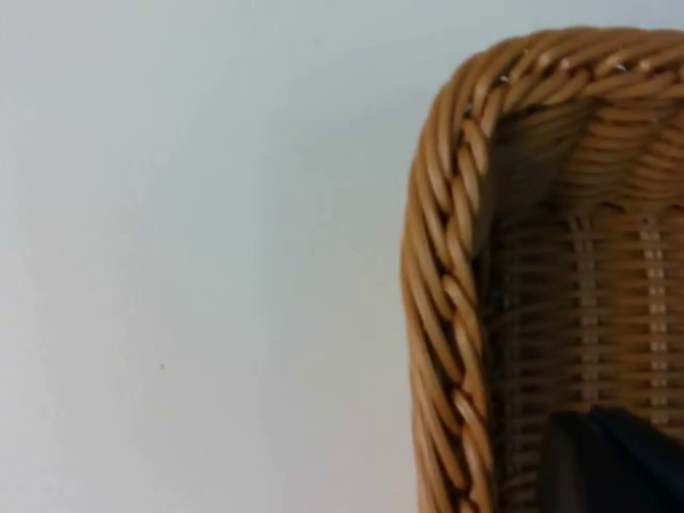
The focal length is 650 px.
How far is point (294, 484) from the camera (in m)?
0.201
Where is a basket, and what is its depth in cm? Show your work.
Location: (542, 246)
Endpoints: (542, 32), (542, 430)
Span in pixels = 430 - 32 = 398 px
True span ≈ 11.4 cm
Depth = focal length * true span / span in pixels = 650 * 11.4 / 398 = 18.6 cm
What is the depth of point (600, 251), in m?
0.205
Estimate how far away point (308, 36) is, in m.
0.207
